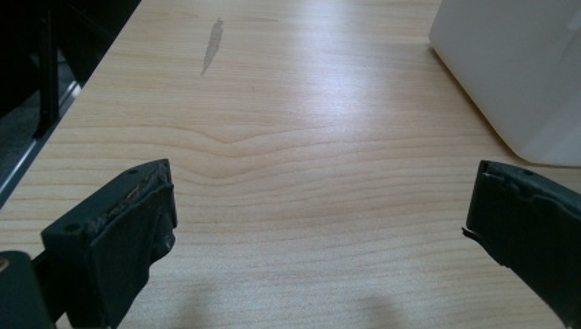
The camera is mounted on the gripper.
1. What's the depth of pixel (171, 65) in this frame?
Depth: 0.208 metres.
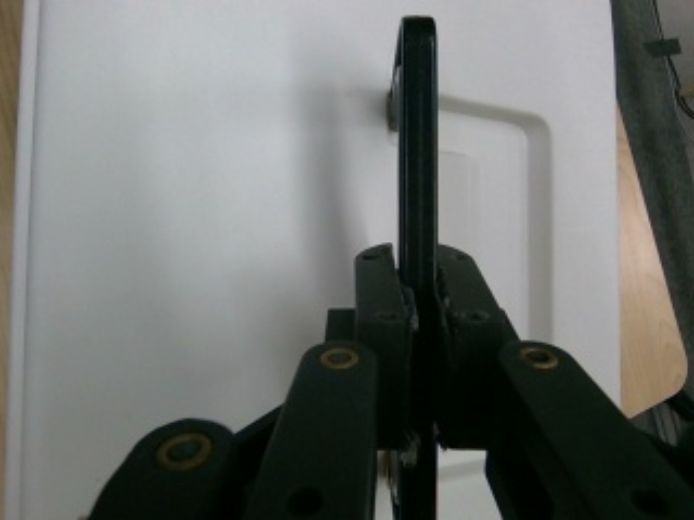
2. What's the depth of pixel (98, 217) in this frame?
Depth: 0.147 metres.
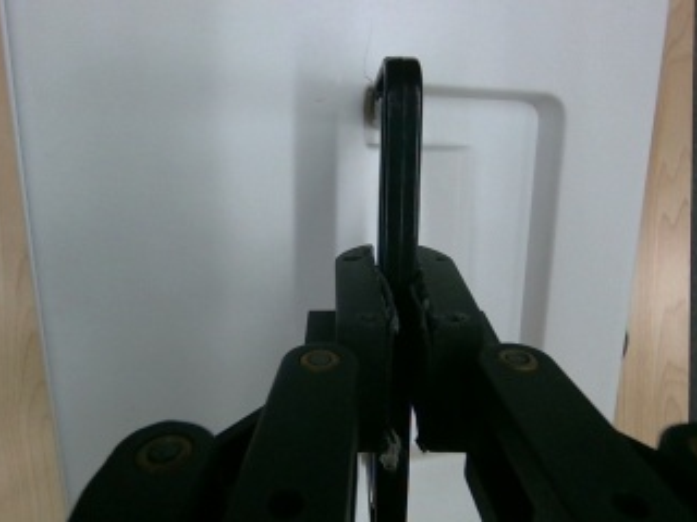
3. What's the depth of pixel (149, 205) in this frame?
Depth: 0.196 metres.
